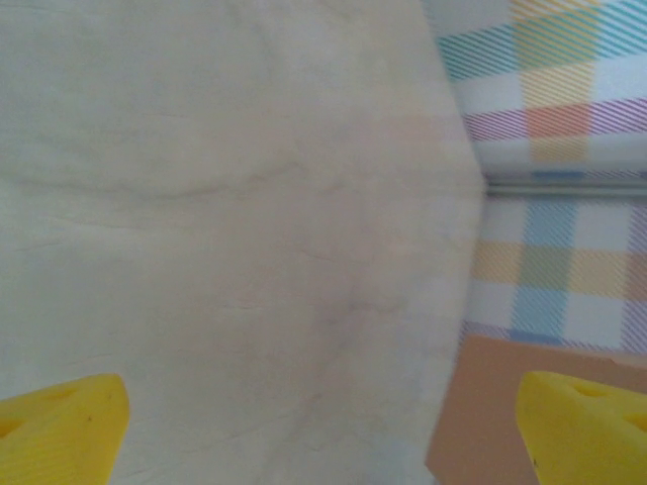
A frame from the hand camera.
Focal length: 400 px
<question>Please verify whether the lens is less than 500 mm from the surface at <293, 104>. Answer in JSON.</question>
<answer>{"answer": true}</answer>
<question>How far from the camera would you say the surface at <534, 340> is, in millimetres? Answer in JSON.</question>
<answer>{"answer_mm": 738}</answer>
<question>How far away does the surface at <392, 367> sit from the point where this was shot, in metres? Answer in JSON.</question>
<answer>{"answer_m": 0.464}</answer>
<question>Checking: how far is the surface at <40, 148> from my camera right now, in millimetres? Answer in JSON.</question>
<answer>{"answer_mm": 144}</answer>
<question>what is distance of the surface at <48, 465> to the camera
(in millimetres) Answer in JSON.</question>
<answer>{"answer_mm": 68}</answer>
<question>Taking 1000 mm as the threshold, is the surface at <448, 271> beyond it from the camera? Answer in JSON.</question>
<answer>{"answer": false}</answer>
